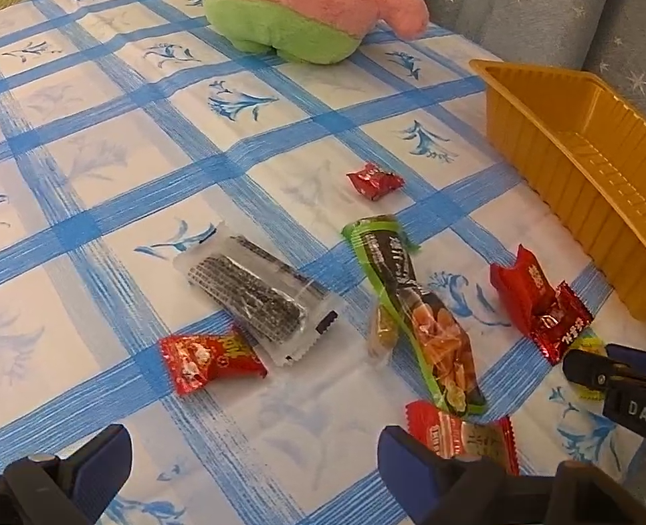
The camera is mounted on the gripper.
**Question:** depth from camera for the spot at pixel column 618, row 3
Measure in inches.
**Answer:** 19.0 in.

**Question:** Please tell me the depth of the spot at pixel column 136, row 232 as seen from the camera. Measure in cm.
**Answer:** 29.4 cm.

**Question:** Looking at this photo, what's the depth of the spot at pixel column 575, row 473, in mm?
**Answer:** 84 mm.

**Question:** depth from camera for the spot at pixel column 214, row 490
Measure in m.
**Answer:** 0.202 m.

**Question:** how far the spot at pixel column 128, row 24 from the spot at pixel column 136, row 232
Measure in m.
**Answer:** 0.328 m.

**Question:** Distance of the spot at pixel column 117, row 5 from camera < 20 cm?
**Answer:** No.

